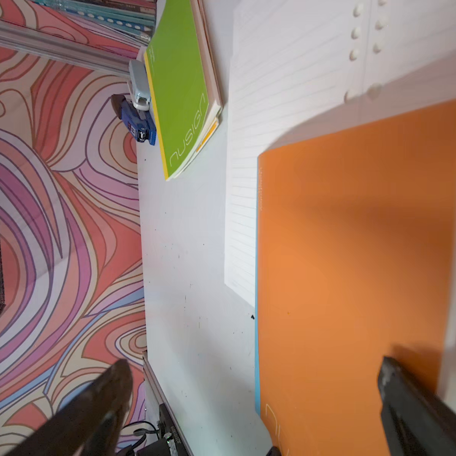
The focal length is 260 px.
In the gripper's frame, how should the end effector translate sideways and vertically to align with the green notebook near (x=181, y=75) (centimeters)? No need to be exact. 10 cm left and 10 cm up
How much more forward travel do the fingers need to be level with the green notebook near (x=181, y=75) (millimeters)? 299 mm
